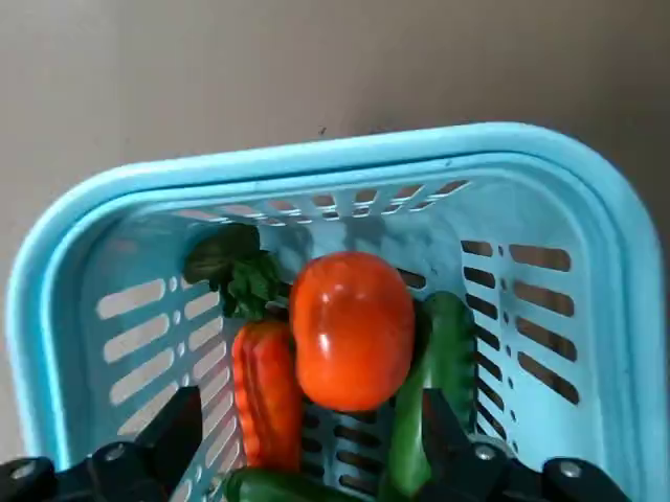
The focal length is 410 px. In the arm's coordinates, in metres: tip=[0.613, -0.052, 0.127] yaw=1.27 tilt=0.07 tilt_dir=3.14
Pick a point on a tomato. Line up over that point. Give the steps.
Tomato: at (350, 309)
Where the gripper would land: (320, 359)
Offset right in the picture ≈ 0.014 m
Offset up in the picture ≈ 0.024 m
Picture right, in the arm's axes = (cos(yaw), sin(yaw)) = (cos(1.27), sin(1.27)) = (0.296, 0.955)
Picture up, in the arm's axes = (-sin(yaw), cos(yaw)) = (-0.955, 0.296)
Move = offset right × picture right + offset up × picture up = 0.014 × (0.296, 0.955) + 0.024 × (-0.955, 0.296) = (-0.019, 0.020) m
Target = tip + move = (0.613, -0.052) + (-0.019, 0.020) = (0.594, -0.032) m
Length of the move = √((-0.019)² + 0.020²) = 0.028 m
Already lined up (within 0.02 m)? 0.028 ≥ 0.02, so no
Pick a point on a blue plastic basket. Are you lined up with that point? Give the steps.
Blue plastic basket: at (508, 214)
Where the gripper would land: (320, 359)
Offset right in the picture ≈ 0.083 m
Offset up in the picture ≈ 0.069 m
Picture right, in the arm's axes = (cos(yaw), sin(yaw)) = (cos(1.27), sin(1.27)) = (0.296, 0.955)
Picture up, in the arm's axes = (-sin(yaw), cos(yaw)) = (-0.955, 0.296)
Move = offset right × picture right + offset up × picture up = 0.083 × (0.296, 0.955) + 0.069 × (-0.955, 0.296) = (-0.041, 0.100) m
Target = tip + move = (0.613, -0.052) + (-0.041, 0.100) = (0.572, 0.048) m
Length of the move = √((-0.041)² + 0.100²) = 0.108 m
Lined up (within 0.02 m)? 0.108 ≥ 0.02, so no
